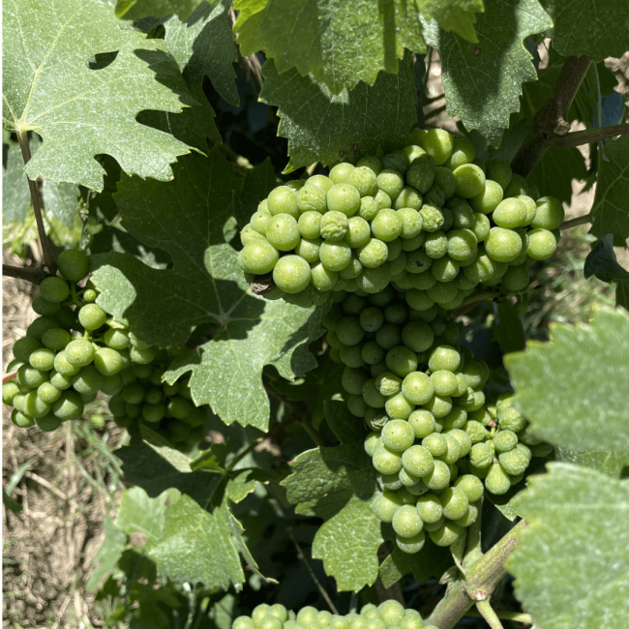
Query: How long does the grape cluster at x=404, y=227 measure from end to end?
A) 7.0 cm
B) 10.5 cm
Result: B
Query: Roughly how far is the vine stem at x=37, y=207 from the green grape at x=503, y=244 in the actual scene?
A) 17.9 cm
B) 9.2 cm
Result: A
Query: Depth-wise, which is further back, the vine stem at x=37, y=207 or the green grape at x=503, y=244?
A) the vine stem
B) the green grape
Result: A
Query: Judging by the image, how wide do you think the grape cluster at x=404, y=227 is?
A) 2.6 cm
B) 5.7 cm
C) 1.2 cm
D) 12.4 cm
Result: B
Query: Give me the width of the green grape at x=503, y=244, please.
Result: 1.2 cm
